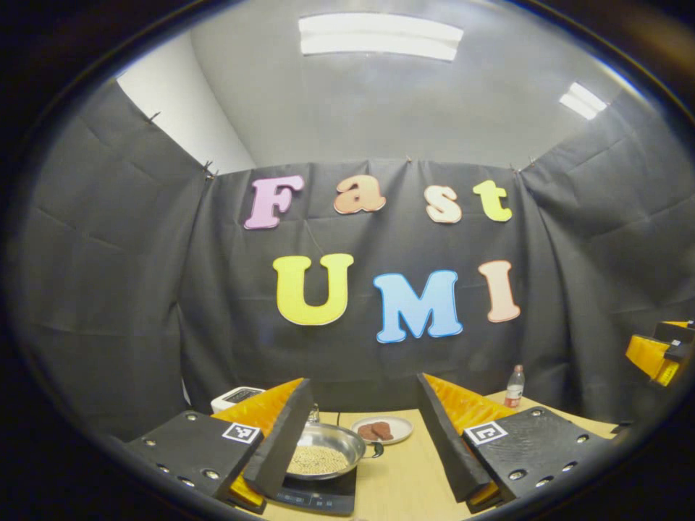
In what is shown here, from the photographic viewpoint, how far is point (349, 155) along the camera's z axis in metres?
2.609

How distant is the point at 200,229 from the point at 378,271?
966 mm

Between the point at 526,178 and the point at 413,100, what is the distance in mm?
1538

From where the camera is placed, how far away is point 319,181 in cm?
122.1

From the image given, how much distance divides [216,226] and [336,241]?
0.667 meters

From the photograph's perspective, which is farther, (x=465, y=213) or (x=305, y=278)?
(x=465, y=213)

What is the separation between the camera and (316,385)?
32.68 inches

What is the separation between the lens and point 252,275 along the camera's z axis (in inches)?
38.84

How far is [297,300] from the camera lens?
3.087ft

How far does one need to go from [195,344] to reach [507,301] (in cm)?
147.9

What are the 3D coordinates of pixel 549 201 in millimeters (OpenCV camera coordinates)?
(1114, -387, 886)

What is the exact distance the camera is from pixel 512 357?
0.792m

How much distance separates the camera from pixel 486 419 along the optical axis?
6.8 cm

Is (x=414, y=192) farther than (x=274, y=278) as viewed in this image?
Yes

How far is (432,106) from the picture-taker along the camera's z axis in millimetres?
1798

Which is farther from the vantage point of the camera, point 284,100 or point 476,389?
point 284,100

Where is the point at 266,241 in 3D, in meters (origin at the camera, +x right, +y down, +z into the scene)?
(-0.386, -0.104, 1.056)

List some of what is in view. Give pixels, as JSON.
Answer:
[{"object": "pot", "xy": [326, 450]}, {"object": "cooktop", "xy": [315, 496]}]
